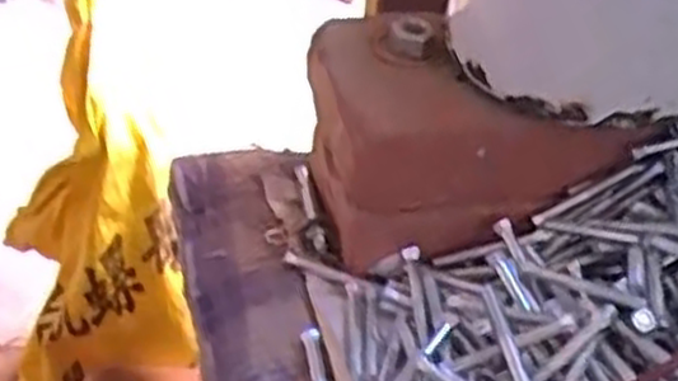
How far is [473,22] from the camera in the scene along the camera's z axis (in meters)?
0.45

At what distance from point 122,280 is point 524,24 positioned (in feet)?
1.43

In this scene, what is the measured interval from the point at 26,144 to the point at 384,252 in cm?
95.2

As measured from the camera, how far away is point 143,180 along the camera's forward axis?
0.72m

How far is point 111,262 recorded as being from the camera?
0.73 meters

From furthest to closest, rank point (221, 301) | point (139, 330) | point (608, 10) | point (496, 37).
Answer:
1. point (139, 330)
2. point (221, 301)
3. point (496, 37)
4. point (608, 10)

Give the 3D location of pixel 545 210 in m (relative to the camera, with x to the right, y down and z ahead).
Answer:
(0.104, 0.010, 0.484)

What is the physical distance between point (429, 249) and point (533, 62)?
0.11m

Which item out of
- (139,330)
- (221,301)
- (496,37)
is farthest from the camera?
(139,330)

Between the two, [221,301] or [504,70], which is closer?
[504,70]

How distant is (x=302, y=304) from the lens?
0.47m

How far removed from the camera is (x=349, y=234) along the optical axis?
1.619 feet

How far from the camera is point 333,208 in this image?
0.52m

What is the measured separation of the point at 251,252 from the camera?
499mm

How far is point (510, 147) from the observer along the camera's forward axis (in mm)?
454

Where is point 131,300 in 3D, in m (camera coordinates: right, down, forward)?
(-0.169, 0.089, 0.756)

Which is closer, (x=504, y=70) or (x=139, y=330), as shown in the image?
(x=504, y=70)

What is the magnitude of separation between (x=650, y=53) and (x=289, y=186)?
217mm

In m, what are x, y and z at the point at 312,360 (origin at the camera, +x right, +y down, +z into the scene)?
(-0.013, 0.079, 0.439)

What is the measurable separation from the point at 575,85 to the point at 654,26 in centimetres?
4.3

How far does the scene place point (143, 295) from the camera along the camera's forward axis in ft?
2.49

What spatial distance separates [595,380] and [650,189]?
11.3 centimetres

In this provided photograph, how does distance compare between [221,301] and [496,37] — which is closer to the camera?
[496,37]
